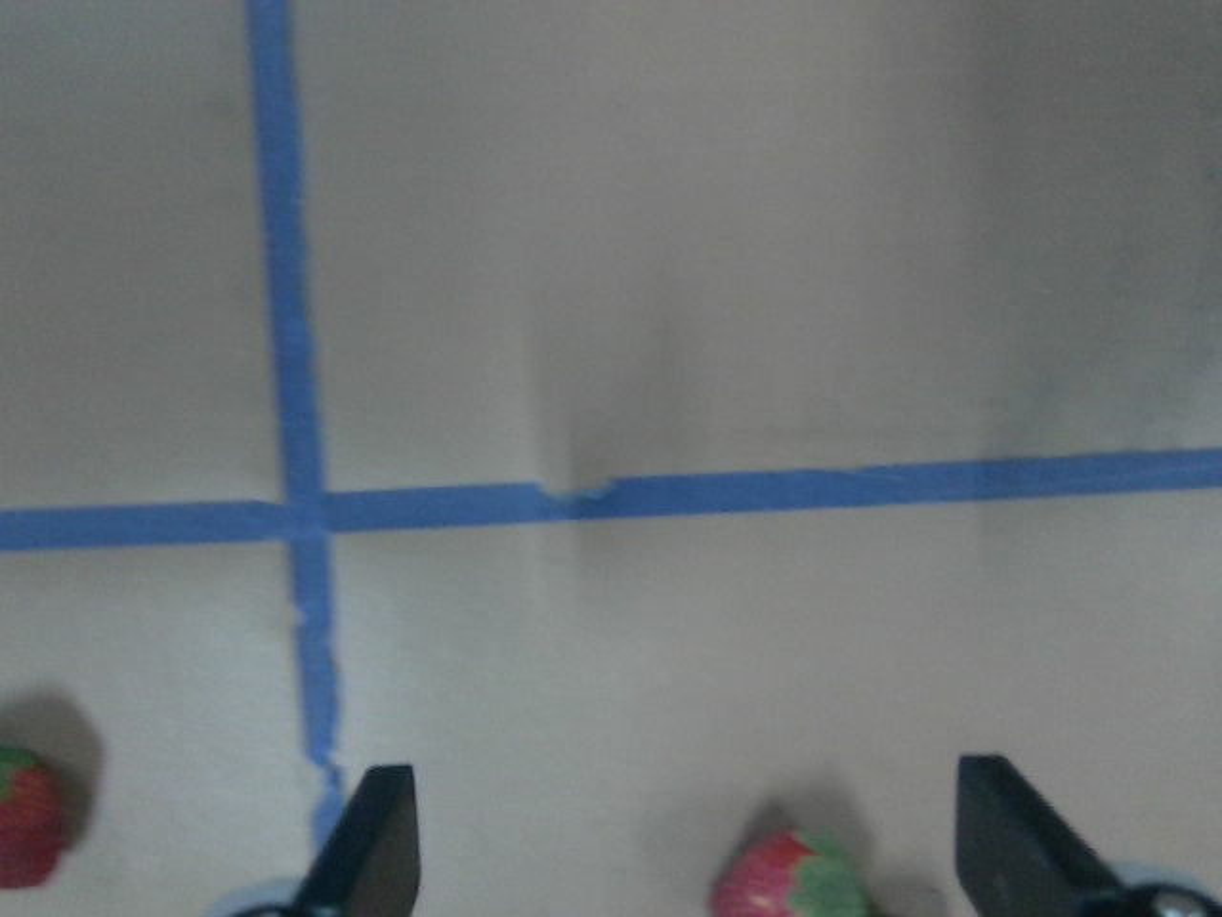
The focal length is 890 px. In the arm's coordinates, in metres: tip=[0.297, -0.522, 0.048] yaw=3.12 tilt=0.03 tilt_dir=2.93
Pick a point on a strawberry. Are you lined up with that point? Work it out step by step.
Strawberry: at (31, 816)
Going straight down, the gripper lands at: (659, 677)
Offset right in the image ≈ -0.142 m
Offset up in the image ≈ -0.021 m
Image right, in the arm's axes = (cos(yaw), sin(yaw)) = (cos(3.12), sin(3.12)) = (-1.000, 0.022)
Image up, in the arm's axes = (-sin(yaw), cos(yaw)) = (-0.022, -1.000)
Move = offset right * image right + offset up * image up = -0.142 * (-1.000, 0.022) + (-0.021) * (-0.022, -1.000) = (0.142, 0.018) m
Target = tip + move = (0.297, -0.522) + (0.142, 0.018) = (0.439, -0.504) m
Length of the move = sqrt(0.142^2 + 0.018^2) = 0.143 m
Lined up (within 0.02 m)? 0.143 >= 0.02, so no
